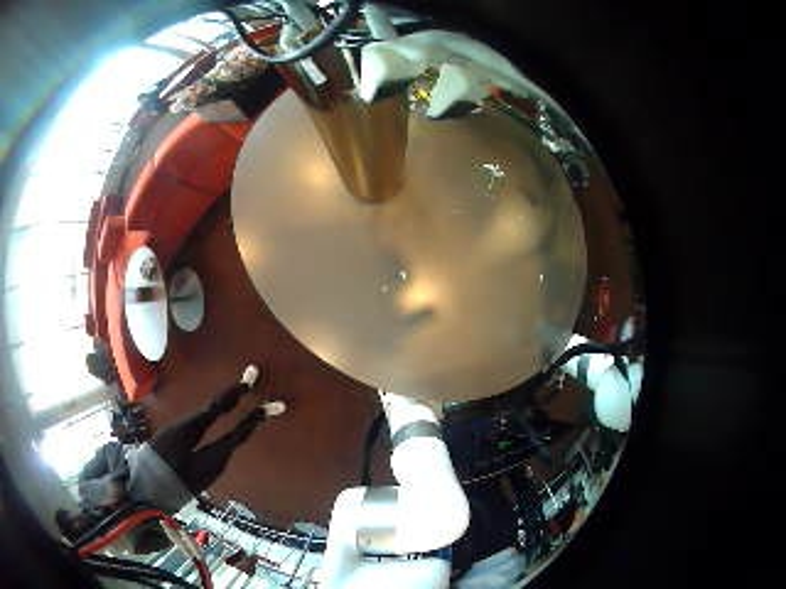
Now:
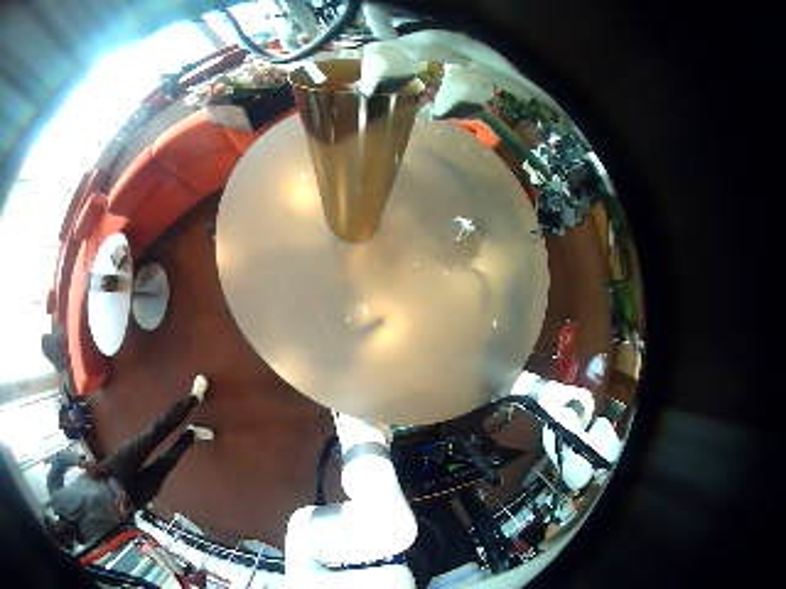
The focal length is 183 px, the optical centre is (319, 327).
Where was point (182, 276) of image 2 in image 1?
[214, 275]
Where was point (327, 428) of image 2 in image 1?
[374, 408]
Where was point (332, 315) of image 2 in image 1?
[369, 287]
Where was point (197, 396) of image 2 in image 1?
[247, 385]
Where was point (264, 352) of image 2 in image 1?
[301, 334]
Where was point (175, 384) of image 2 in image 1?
[223, 378]
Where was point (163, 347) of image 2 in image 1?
[206, 345]
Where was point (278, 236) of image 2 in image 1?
[298, 214]
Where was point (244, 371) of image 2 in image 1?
[287, 358]
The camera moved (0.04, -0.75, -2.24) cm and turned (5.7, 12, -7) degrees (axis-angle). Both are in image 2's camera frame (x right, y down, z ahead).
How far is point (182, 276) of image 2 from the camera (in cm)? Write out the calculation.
In image 1: (214, 275)
Lens distortion: too large to triangulate
Depth ≈ 125.6 cm
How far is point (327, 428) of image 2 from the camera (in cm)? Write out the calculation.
In image 1: (374, 408)
Lens distortion: too large to triangulate
Depth ≈ 122.1 cm
